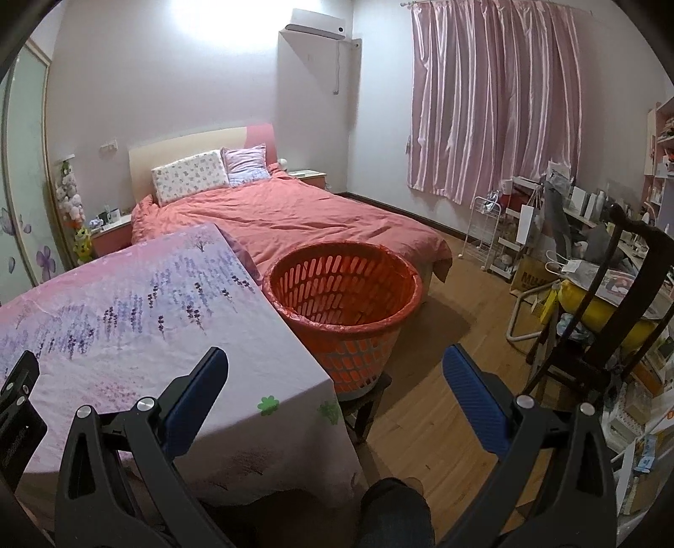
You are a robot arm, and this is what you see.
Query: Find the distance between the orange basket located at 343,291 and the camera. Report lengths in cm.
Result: It's 58.6 centimetres away.
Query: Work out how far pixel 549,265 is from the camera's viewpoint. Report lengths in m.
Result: 1.337 metres.
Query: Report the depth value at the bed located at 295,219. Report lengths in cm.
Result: About 136.8 centimetres from the camera.
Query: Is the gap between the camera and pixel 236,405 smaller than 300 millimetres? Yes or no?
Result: Yes
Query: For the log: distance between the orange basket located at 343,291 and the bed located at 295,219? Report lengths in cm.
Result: That's roughly 88.4 centimetres.
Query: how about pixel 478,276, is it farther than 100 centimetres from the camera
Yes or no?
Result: Yes
